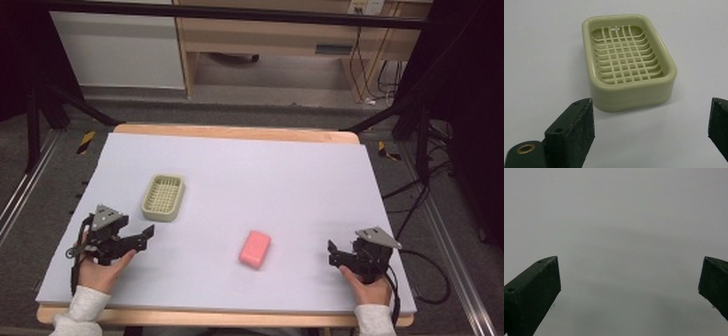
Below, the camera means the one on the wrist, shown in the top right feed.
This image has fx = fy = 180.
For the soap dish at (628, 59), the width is 82 mm.
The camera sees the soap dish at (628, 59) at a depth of 202 mm.
